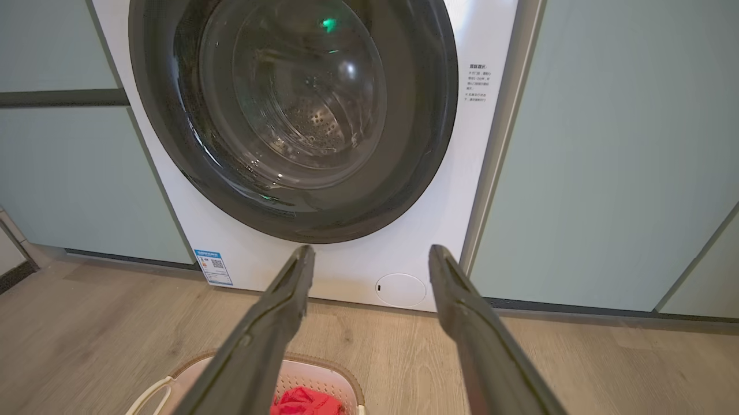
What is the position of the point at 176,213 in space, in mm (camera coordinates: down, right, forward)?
(17, -407, 602)

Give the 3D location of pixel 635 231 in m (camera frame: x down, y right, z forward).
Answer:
(0.048, 0.492, 0.500)

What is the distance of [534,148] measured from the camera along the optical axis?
44.7 centimetres

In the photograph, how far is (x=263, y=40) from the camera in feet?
1.37

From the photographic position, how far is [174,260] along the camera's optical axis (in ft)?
2.33

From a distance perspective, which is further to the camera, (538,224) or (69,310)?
(69,310)

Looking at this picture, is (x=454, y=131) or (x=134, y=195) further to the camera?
(x=134, y=195)

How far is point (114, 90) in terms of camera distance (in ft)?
1.57

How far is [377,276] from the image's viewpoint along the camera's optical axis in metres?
0.61

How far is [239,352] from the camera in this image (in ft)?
0.22

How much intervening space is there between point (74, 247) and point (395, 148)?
3.043 feet

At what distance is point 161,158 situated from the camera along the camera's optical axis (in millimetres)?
529

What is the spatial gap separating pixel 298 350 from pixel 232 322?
185 mm

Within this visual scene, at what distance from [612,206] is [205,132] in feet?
2.35

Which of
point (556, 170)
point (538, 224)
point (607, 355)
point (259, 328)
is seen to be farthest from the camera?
point (607, 355)

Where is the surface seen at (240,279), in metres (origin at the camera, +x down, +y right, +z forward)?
(0.181, -0.308, 0.688)

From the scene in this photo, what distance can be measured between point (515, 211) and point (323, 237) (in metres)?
0.35

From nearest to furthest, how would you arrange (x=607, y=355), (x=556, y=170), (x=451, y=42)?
1. (x=451, y=42)
2. (x=556, y=170)
3. (x=607, y=355)

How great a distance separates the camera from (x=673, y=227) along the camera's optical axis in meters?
0.49

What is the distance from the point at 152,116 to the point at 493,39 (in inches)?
20.75

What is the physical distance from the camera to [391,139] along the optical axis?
0.43 meters

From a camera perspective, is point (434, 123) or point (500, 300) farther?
point (500, 300)

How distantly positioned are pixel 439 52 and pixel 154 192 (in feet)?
2.01
